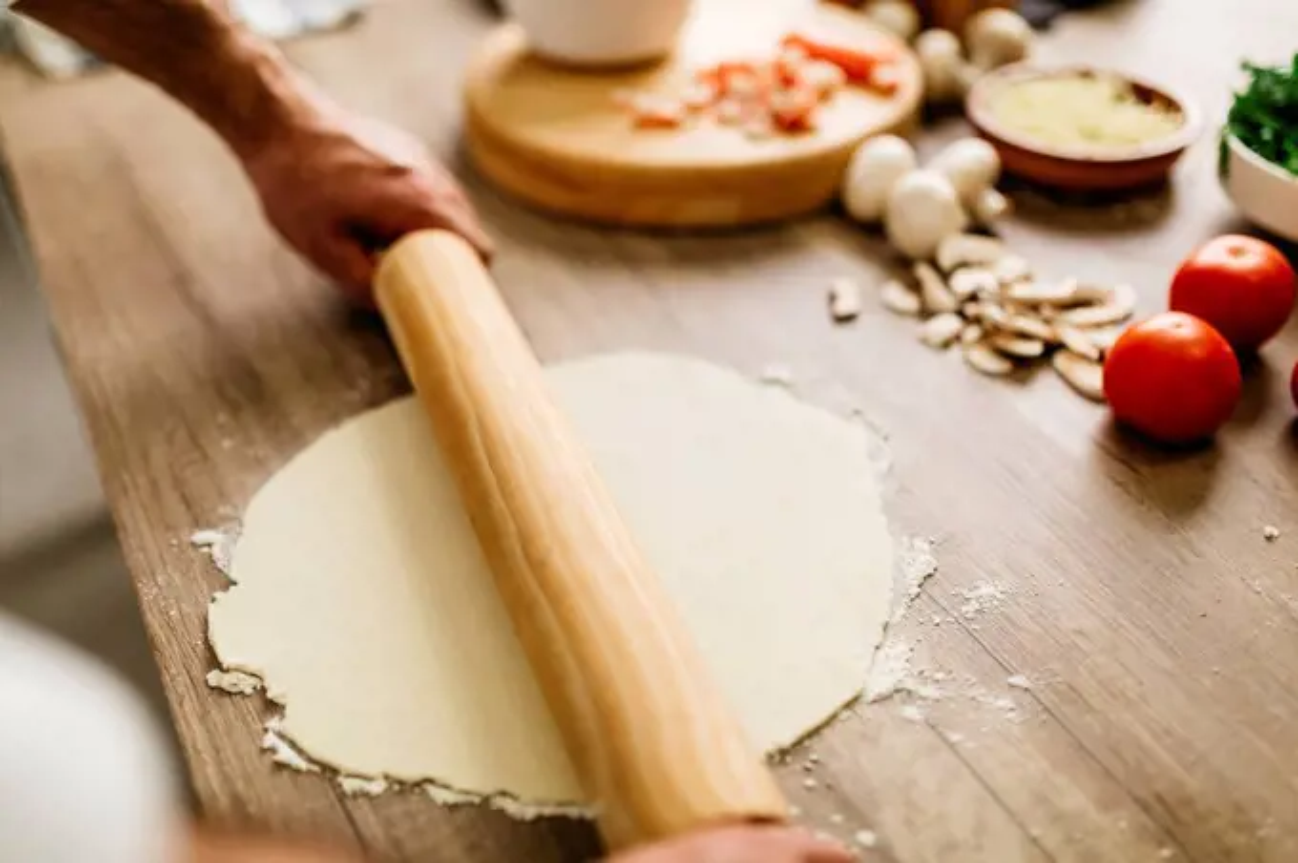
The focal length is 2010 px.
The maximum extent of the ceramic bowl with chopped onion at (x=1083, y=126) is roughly 133 millimeters.
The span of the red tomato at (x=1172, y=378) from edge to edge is 64 millimeters.
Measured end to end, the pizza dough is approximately 305 millimeters.
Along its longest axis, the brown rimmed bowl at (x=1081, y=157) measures 123 millimeters.
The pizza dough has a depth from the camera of 879 millimeters.
